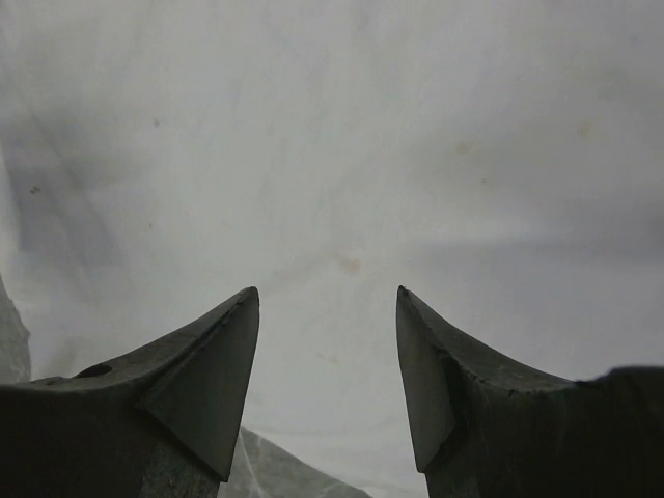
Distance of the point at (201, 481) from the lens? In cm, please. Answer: approximately 9.0 cm
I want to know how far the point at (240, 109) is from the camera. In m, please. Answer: approximately 0.246 m
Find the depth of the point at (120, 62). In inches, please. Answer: approximately 10.9 in
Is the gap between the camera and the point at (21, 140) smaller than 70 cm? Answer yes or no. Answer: yes
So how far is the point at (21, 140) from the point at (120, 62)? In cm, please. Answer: approximately 14.8 cm
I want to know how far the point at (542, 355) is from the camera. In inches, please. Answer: approximately 8.2 in
